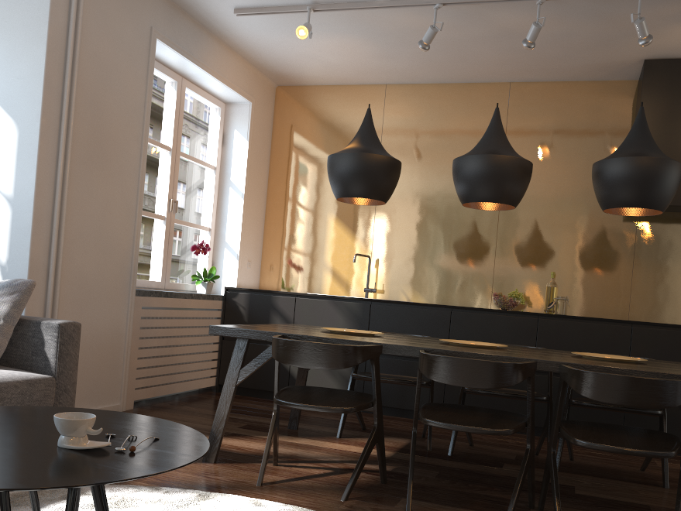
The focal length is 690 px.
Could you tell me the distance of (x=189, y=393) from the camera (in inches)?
216

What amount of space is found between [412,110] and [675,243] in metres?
2.41

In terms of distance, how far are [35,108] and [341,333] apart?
2038 mm

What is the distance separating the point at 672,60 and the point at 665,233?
127 cm

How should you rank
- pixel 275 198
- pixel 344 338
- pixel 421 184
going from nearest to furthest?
pixel 344 338, pixel 421 184, pixel 275 198

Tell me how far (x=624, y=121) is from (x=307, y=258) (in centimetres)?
288

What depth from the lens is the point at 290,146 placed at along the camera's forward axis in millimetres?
6407

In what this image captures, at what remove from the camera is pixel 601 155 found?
5522 mm

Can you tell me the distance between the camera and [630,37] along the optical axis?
471cm

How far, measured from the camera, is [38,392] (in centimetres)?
299

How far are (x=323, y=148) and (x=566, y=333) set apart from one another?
2757 mm

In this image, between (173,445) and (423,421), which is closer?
(173,445)

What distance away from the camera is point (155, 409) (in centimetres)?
467

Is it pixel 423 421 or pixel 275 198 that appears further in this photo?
pixel 275 198

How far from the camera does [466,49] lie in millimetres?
5182

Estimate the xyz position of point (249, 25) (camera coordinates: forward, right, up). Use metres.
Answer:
(5.13, -0.66, 1.66)

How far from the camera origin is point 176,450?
5.23ft

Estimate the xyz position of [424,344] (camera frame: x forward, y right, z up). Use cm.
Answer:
(327, 41, -43)

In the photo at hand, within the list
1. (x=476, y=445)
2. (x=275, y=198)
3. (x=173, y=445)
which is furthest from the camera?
(x=275, y=198)

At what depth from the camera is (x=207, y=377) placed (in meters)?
5.63

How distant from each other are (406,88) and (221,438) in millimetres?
3803

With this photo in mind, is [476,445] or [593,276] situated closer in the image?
[476,445]

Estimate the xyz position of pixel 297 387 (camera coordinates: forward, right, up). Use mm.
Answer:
(3364, -212, -655)
